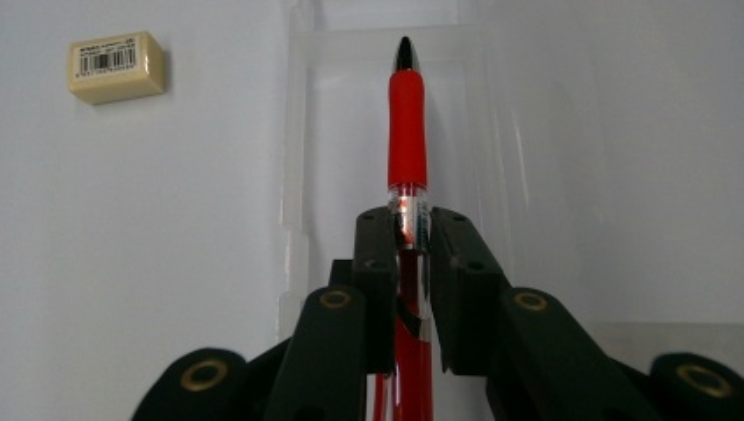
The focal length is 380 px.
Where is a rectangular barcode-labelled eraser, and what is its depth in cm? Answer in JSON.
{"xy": [114, 64], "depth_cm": 15.1}
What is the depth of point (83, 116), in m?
0.160
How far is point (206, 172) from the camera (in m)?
0.152
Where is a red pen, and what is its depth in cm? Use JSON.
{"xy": [409, 392], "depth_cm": 8.9}
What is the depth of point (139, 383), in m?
0.133
